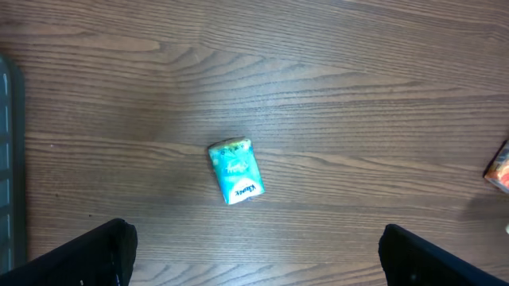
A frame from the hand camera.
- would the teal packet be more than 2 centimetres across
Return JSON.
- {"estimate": true}
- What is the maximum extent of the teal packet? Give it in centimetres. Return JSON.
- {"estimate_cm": 7.6}
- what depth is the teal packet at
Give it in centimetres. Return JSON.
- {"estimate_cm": 31.0}
